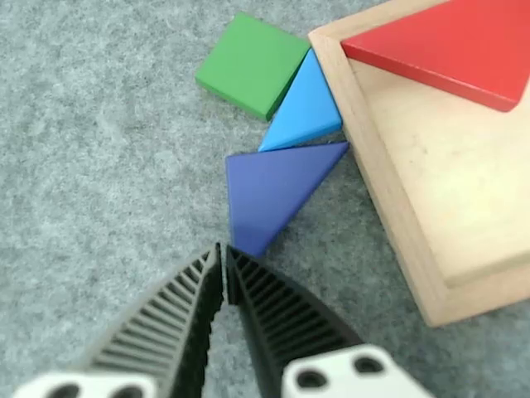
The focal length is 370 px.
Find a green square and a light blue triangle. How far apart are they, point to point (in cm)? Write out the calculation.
Green square: at (252, 61), depth: about 15.1 cm
Light blue triangle: at (306, 104), depth: about 14.4 cm
Offset across the image: about 2.8 cm
Depth offset = 15.1 - 14.4 = 0.7 cm
Total distance = sqrt(offset across the image^2 + depth offset^2) = sqrt(2.8^2 + 0.7^2) = 2.9 cm
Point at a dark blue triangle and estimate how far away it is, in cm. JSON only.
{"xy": [268, 195], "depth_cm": 13.8}
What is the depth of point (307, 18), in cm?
16.3
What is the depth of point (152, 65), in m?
0.167
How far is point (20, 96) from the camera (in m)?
0.172
